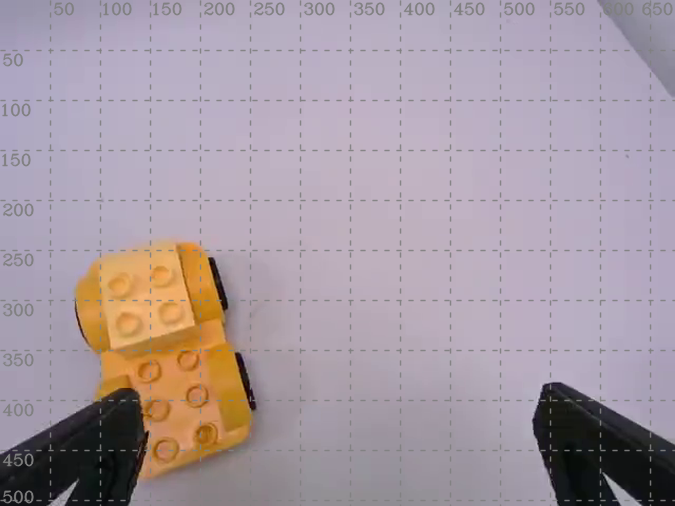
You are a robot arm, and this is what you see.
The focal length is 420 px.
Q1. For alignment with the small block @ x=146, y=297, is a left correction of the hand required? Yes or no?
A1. yes

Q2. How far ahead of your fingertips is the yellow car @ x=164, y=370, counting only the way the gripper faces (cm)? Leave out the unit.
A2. 6.3

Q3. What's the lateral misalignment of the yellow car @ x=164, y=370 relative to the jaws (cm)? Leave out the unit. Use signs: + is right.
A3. -7.4

